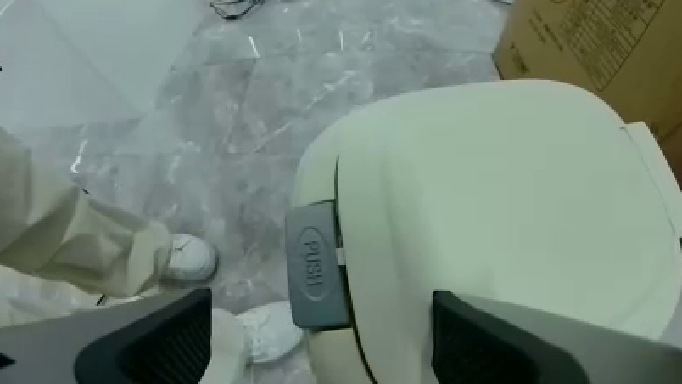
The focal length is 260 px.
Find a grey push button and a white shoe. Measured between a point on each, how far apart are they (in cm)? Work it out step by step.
Grey push button: at (313, 265), depth ≈ 12.1 cm
White shoe: at (187, 259), depth ≈ 48.6 cm
Gap in the image plane ≈ 30.1 cm
Depth gap = 48.6 − 12.1 = 36.5 cm
Distance = √(gap in the image plane² + depth gap²) = √(30.1² + 36.5²) = 47.3 cm
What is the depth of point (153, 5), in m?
0.791
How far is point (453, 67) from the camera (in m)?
0.703
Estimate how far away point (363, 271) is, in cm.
11.9
